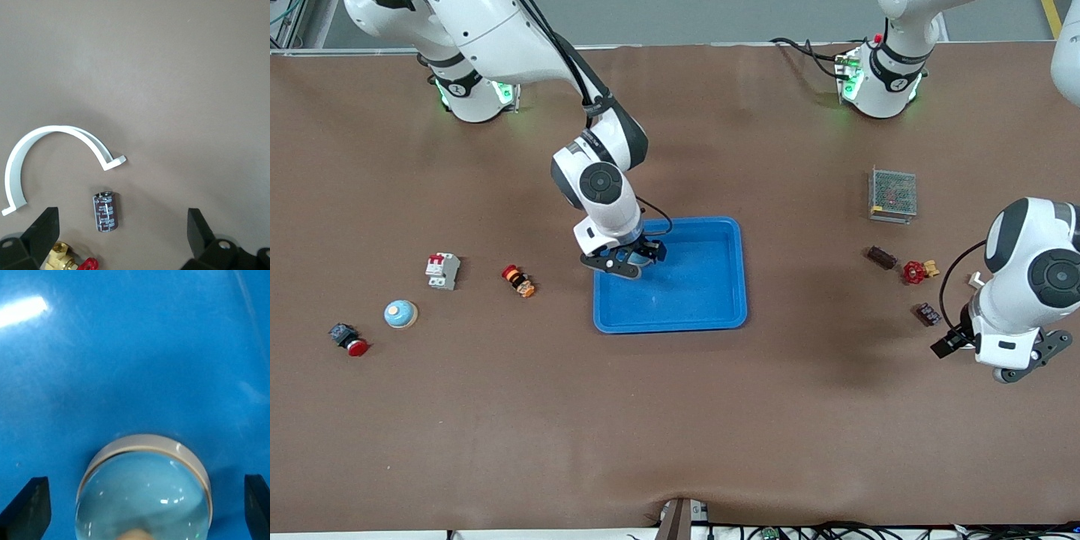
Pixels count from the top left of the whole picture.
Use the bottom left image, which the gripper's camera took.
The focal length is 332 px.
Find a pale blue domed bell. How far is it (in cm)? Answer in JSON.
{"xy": [143, 510], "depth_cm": 12.9}
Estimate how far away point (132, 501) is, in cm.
13.0
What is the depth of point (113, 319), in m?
0.148
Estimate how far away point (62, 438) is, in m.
0.160
